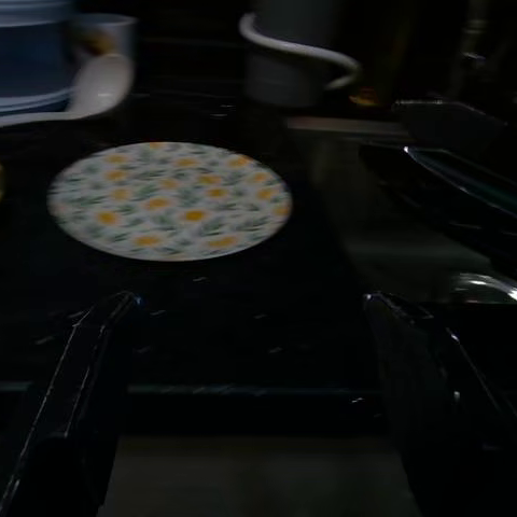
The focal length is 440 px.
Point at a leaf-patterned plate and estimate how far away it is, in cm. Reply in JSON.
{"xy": [150, 199], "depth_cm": 35.8}
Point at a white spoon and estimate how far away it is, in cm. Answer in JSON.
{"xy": [102, 83], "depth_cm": 48.6}
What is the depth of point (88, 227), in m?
0.313
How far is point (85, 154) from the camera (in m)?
0.423
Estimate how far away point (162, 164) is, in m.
0.410
